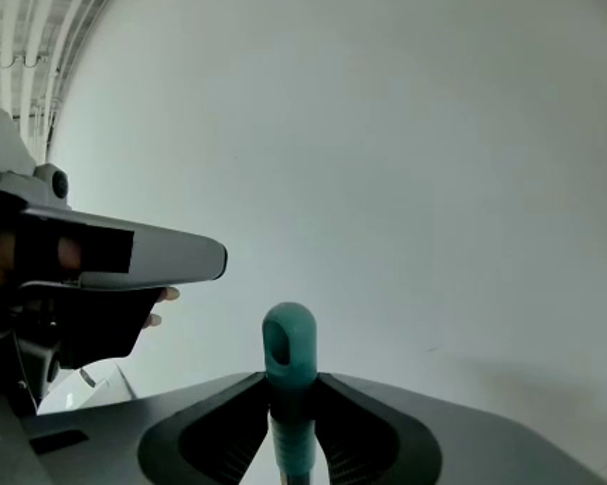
> Which of these is closer to the viewer: point column 287, row 105 or point column 197, row 142?
point column 287, row 105
> Is it the case that point column 272, row 161 is closer to the camera than point column 486, row 301? Return a boolean.
false
> Estimate how far from the lens point column 262, row 153 is. In centimetres, please.
25.7 cm
> Is the separation between point column 340, row 265 and the camera under 10 cm? Return a boolean.
false
> What's the z-distance of point column 328, row 211 from the camera (centimetres)?
23.2 cm
> Point column 272, row 161 is how far from point column 287, row 105 (centimetres)?
7.0 cm
